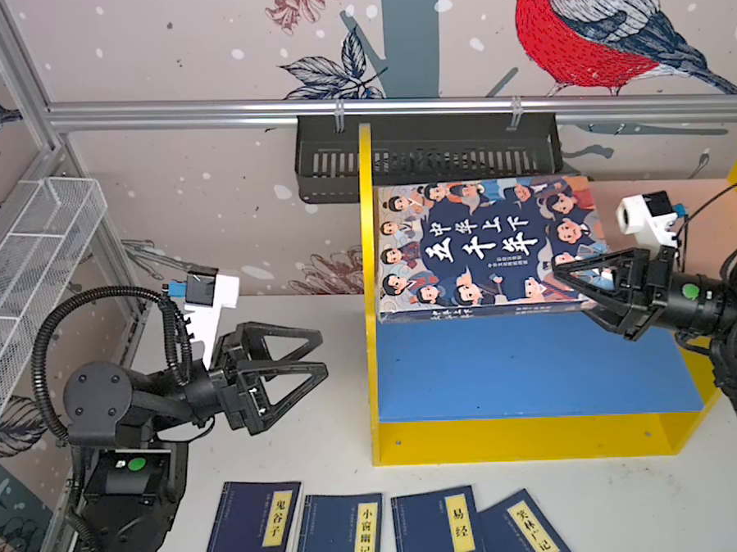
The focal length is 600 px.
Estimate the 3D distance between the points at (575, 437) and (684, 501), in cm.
19.0
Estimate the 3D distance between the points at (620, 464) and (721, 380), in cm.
48.3
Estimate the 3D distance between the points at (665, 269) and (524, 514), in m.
0.49
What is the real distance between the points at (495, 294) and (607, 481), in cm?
52.0
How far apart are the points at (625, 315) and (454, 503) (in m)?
0.46
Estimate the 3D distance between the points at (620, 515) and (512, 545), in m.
0.18
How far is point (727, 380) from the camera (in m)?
0.53
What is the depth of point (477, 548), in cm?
86.6
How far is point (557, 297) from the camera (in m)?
0.59
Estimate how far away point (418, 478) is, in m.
0.97
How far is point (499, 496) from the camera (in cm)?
93.8
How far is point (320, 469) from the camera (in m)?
0.98
